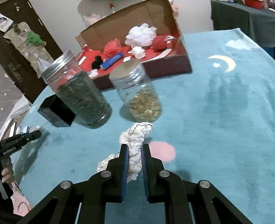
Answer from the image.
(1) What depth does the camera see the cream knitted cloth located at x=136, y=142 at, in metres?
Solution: about 0.129 m
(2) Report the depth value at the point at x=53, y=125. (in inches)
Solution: about 11.4 in
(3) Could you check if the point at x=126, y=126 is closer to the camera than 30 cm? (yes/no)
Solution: yes
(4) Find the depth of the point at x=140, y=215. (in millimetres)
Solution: about 102 mm
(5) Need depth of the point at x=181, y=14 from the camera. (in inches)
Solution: about 36.1 in
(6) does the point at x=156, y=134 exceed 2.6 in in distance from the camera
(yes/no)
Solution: yes
